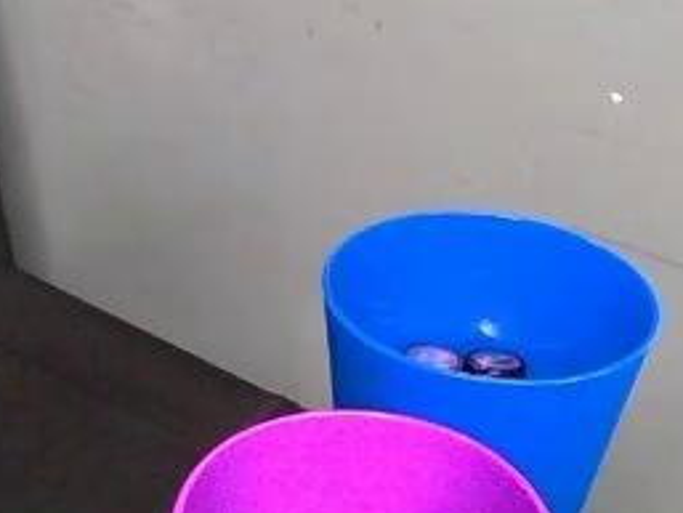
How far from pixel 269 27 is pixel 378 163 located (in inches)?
4.66

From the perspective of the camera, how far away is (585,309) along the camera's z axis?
0.745 feet

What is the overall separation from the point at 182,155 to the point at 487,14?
1.016 feet

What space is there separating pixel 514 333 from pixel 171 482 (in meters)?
0.20

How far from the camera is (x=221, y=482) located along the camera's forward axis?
13.2cm

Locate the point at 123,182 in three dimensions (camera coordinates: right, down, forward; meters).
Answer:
(-0.187, -0.064, 0.888)

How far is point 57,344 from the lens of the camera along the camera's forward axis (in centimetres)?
46.0

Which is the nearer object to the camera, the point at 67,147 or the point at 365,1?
the point at 365,1

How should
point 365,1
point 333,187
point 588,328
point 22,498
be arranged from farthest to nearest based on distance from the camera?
point 333,187 > point 365,1 > point 22,498 > point 588,328

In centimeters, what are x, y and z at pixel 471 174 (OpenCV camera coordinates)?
(8.1, -5.2, 66.9)

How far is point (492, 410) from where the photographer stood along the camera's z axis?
0.19 m

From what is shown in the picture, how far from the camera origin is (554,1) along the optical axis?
580 mm

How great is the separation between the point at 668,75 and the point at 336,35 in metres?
0.22

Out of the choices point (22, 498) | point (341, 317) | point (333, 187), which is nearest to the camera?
point (341, 317)

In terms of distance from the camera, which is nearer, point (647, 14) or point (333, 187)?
point (647, 14)

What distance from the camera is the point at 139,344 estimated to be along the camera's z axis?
18.19 inches

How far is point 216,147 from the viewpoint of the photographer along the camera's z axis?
0.80 meters

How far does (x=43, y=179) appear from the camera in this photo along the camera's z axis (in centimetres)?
95.7

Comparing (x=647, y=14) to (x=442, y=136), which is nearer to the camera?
(x=647, y=14)

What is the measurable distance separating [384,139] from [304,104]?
2.62 inches

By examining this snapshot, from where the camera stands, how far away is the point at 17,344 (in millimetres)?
459

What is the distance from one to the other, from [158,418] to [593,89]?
1.035ft

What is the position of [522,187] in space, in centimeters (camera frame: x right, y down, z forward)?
(11.0, -4.2, 65.0)
